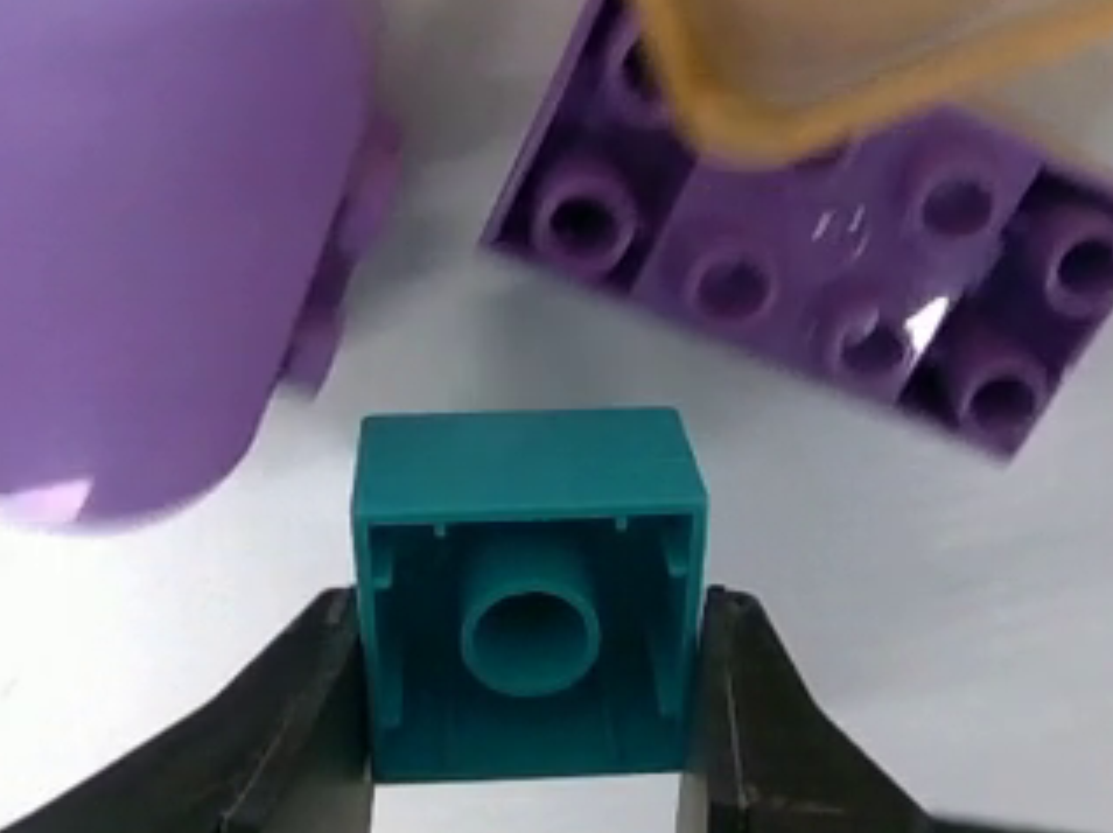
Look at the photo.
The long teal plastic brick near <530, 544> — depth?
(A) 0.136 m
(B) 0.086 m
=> A
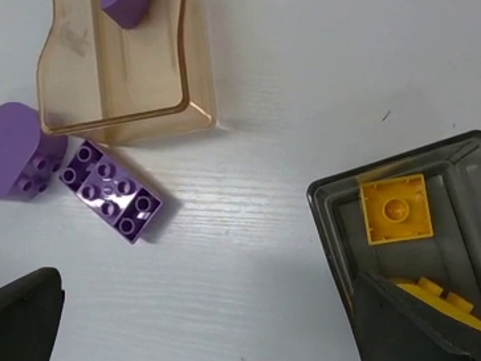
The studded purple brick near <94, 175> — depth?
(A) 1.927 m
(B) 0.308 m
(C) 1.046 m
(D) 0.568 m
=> B
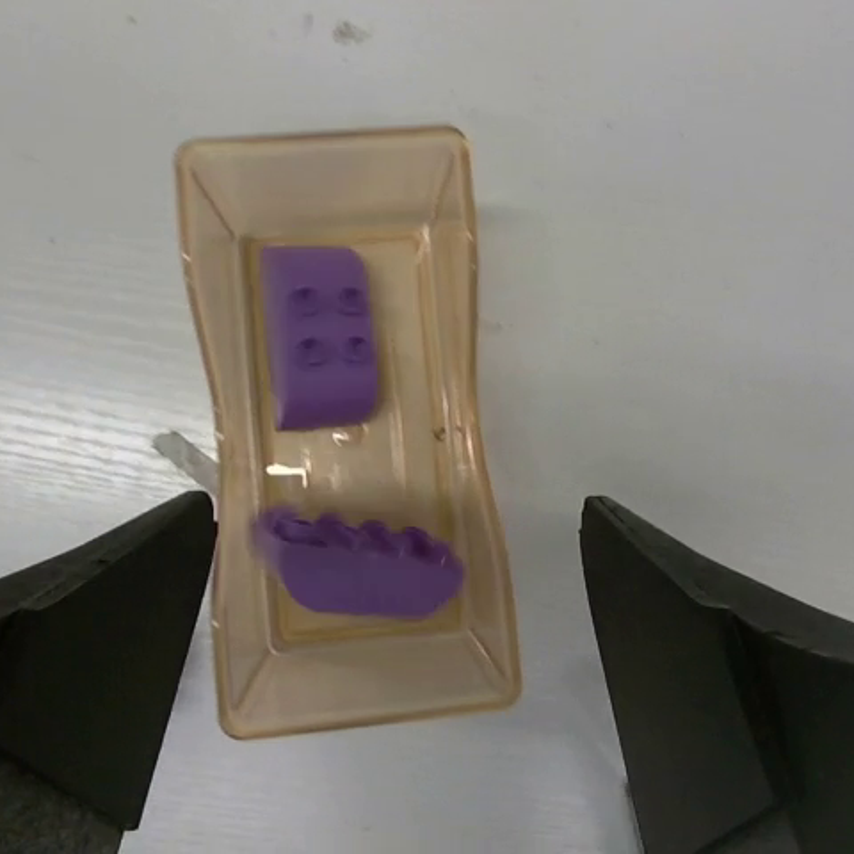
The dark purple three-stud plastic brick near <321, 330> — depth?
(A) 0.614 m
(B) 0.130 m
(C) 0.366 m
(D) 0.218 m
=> D
